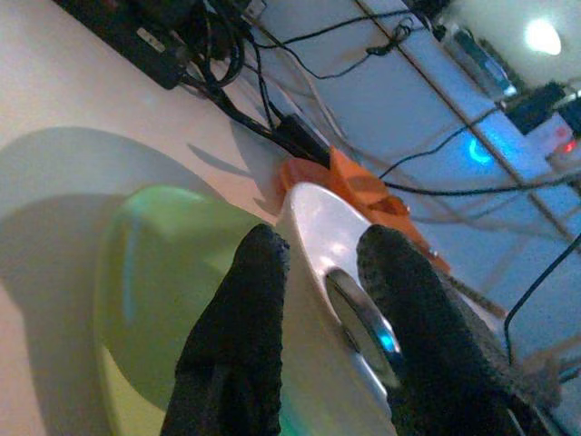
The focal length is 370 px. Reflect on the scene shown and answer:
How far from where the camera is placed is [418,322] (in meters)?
0.068

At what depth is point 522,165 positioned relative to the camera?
0.489 meters

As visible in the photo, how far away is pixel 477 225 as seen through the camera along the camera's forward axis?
20.64 inches

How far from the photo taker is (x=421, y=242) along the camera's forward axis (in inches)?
17.67

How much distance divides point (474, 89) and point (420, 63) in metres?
0.077

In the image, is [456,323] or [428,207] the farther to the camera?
[428,207]

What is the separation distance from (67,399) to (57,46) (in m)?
0.233

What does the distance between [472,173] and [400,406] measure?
1.642 ft

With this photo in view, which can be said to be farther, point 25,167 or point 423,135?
point 423,135

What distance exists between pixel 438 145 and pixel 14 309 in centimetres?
50.2

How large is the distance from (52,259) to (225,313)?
4.49 inches

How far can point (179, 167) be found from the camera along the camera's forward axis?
0.859 feet

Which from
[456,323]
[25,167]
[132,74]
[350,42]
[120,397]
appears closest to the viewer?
[456,323]

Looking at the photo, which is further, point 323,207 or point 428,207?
point 428,207

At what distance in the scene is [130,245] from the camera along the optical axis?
0.161 metres

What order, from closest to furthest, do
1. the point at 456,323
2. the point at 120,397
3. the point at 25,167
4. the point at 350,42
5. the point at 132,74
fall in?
1. the point at 456,323
2. the point at 120,397
3. the point at 25,167
4. the point at 132,74
5. the point at 350,42

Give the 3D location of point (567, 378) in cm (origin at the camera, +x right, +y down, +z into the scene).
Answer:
(39.9, 22.8, 53.4)

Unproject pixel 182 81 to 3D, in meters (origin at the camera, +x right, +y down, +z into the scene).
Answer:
(-0.107, -0.135, 0.357)

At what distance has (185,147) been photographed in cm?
28.9

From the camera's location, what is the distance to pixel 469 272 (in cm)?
54.6

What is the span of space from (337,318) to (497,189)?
0.475m

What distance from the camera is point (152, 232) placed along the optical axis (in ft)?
0.581

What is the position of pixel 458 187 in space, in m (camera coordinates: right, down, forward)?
(0.232, -0.046, 0.514)
